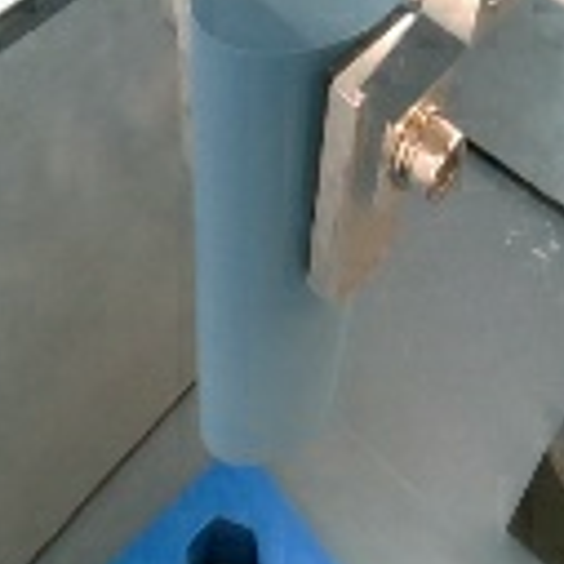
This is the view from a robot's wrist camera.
- closest to cam between the spot at (x=330, y=24) and the spot at (x=366, y=410)?
- the spot at (x=330, y=24)
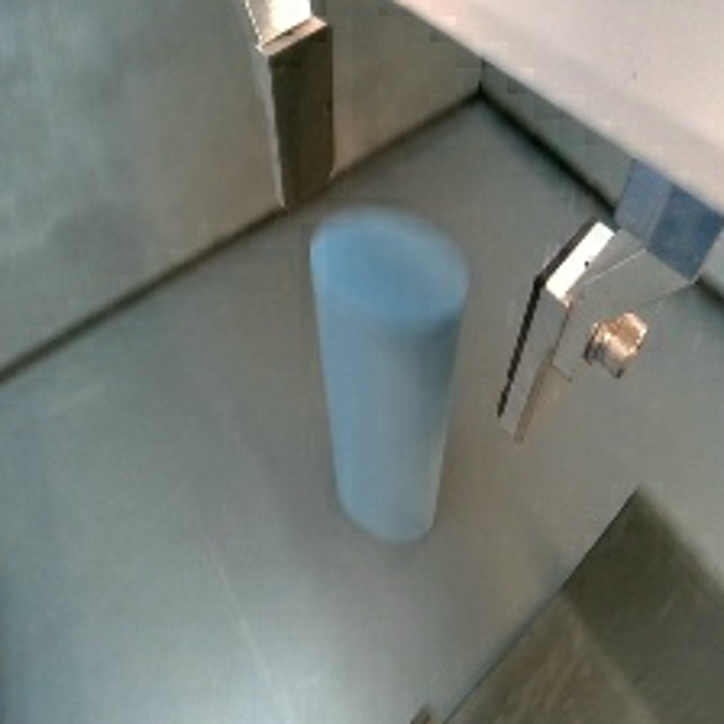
- closest to cam between the spot at (x=266, y=30) and the spot at (x=27, y=515)?
- the spot at (x=266, y=30)
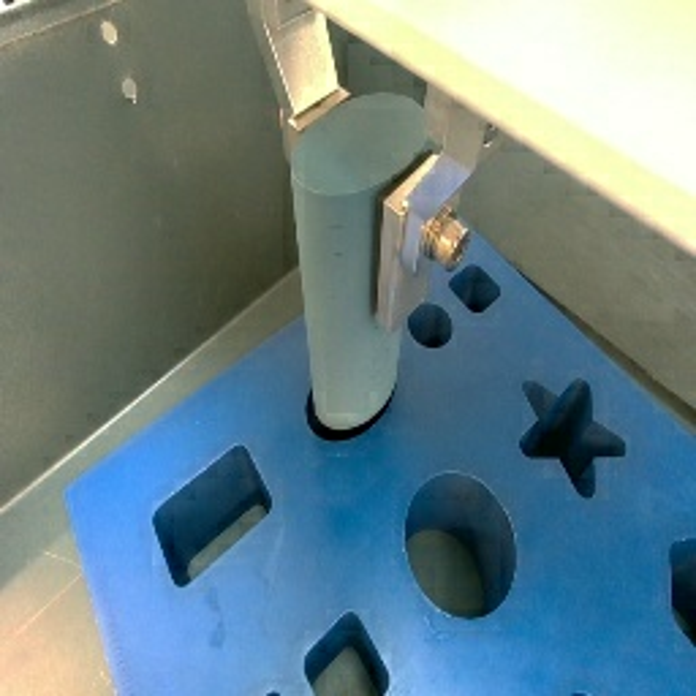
- closest to cam between the spot at (x=131, y=191) and the spot at (x=482, y=74)?
- the spot at (x=482, y=74)
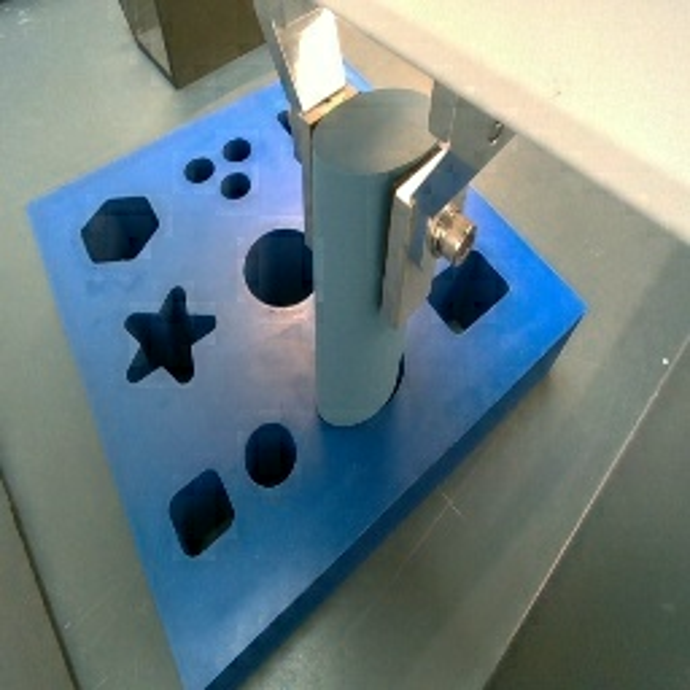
- closest to cam between the spot at (x=30, y=475) and the spot at (x=491, y=184)?
- the spot at (x=30, y=475)
